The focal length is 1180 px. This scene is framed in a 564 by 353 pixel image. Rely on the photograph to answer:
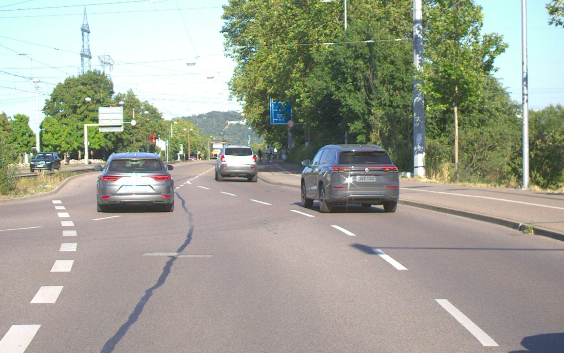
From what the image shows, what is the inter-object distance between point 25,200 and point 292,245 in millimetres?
15948

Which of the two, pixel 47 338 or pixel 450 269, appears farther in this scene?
pixel 450 269

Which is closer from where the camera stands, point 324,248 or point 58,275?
point 58,275

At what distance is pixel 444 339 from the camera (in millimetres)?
9719

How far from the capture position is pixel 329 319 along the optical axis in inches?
422

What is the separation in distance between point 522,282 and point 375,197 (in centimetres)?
1349

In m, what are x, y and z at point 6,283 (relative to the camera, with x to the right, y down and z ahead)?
(-3.21, 1.24, 13.68)

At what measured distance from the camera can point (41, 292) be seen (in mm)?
12778

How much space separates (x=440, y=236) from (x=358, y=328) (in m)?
10.3

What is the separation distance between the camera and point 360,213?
27.7 meters

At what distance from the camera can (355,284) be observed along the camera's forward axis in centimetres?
1352

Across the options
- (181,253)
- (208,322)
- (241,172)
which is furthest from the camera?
(241,172)

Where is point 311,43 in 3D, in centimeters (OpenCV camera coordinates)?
(170, -751, 6689)

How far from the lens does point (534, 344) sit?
946 centimetres

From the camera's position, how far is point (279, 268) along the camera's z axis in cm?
1524

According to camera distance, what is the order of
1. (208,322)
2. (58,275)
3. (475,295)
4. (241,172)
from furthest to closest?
(241,172)
(58,275)
(475,295)
(208,322)

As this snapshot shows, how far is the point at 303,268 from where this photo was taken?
1524 centimetres

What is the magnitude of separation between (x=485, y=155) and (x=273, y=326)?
43.4m

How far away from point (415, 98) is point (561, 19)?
86.0 feet

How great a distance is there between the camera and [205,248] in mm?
18136

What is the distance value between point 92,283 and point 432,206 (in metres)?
18.0

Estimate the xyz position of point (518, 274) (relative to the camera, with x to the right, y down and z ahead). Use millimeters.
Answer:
(2896, 1188, 14478)

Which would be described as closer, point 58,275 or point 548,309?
point 548,309
